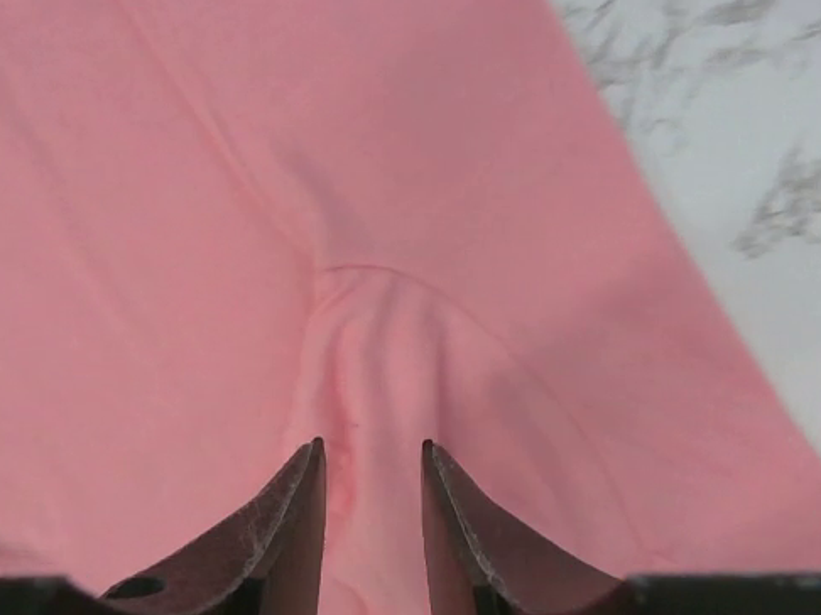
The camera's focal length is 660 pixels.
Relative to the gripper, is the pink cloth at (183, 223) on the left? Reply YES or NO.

YES

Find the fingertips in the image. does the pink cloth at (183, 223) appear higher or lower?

higher

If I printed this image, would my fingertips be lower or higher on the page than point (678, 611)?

higher

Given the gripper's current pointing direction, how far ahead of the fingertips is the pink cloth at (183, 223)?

11 centimeters

